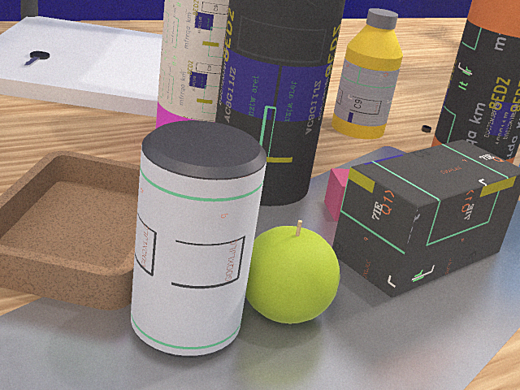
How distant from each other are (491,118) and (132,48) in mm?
440

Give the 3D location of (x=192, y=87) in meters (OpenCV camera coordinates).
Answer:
(-0.057, -0.092, 0.586)

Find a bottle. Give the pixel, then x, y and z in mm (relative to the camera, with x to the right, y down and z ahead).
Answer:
(369, 78), at (110, -118, 690)

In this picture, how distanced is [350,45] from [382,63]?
0.131ft

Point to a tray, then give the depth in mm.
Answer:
[71,227], 488 mm

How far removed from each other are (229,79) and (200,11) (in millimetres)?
69

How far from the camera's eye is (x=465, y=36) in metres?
0.592

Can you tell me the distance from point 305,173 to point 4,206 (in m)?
0.236

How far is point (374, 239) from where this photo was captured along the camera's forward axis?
18.57 inches

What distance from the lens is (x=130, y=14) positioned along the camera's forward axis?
3.092 meters

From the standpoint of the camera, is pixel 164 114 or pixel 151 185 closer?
pixel 151 185

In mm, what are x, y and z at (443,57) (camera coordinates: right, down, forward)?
(285, -214, 1063)

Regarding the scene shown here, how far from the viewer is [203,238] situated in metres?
0.349

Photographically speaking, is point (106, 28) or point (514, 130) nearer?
point (514, 130)

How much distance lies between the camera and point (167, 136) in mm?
359

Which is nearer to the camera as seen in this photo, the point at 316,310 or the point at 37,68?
the point at 316,310

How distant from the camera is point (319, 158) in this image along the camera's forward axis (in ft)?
2.169

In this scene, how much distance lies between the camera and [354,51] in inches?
27.11

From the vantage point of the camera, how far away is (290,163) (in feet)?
1.800
